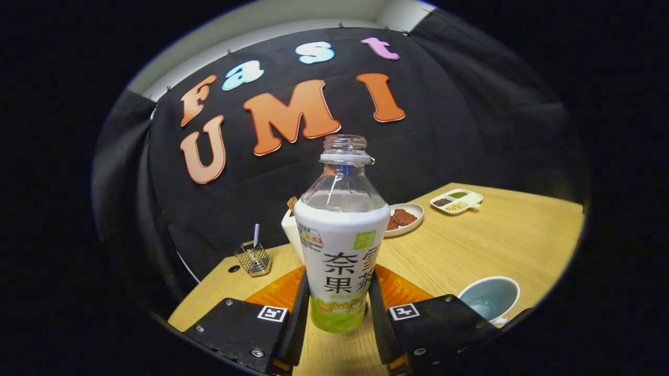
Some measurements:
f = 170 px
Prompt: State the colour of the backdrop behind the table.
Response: The backdrop is black.

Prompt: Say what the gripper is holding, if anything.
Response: The gripper is holding a plastic bottle with a white and green label.

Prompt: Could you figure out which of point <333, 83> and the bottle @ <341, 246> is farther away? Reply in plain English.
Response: I'd go with point <333, 83>.

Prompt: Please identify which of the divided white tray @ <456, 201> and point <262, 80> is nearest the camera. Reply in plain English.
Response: The closer one is the divided white tray @ <456, 201>.

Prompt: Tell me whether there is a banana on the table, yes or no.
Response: No, there isn't.

